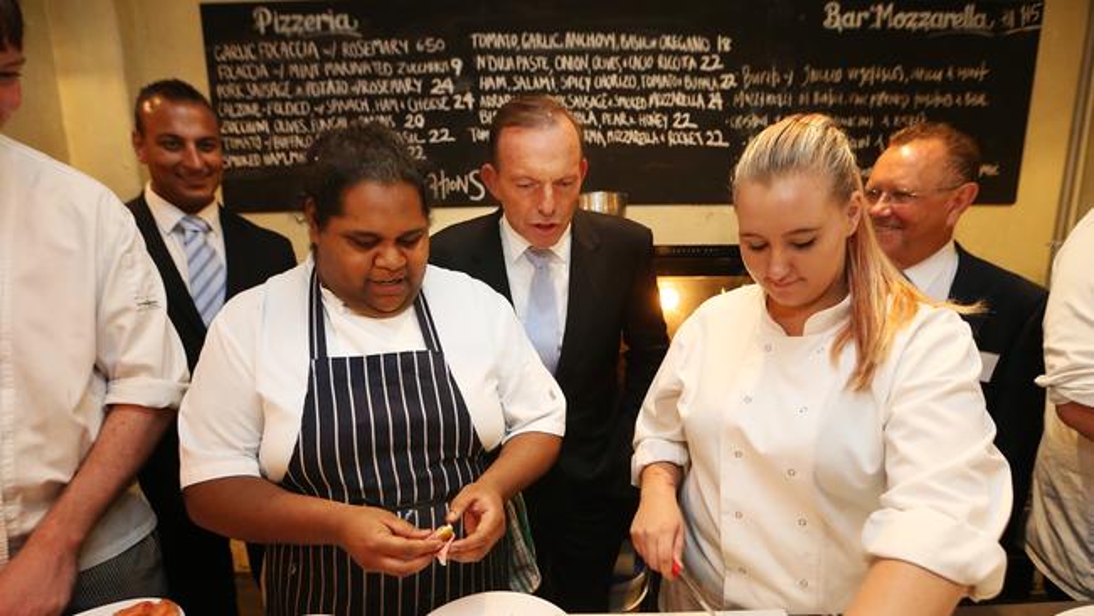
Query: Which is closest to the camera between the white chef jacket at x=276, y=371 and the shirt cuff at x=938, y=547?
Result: The shirt cuff.
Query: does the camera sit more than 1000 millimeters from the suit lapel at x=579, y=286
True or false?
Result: True.
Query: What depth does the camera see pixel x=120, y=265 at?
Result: 1133 millimeters.
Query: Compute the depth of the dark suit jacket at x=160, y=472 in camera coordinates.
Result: 1644 millimeters.
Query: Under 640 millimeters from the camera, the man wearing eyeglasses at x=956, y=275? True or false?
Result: False.
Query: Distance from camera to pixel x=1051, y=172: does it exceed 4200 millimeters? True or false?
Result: False.
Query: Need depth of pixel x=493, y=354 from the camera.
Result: 1198 millimeters.
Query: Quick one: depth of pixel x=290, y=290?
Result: 1161 millimeters.
